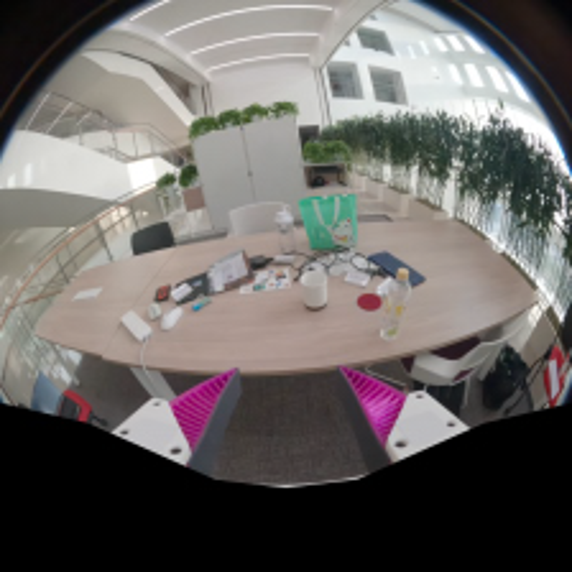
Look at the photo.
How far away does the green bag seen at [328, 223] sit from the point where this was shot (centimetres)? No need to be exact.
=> I'd say 101 centimetres.
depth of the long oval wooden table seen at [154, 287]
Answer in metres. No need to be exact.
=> 1.04 metres, roughly.
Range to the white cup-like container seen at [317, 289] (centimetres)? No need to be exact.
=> Its depth is about 71 centimetres.
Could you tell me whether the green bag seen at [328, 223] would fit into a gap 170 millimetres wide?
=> nope
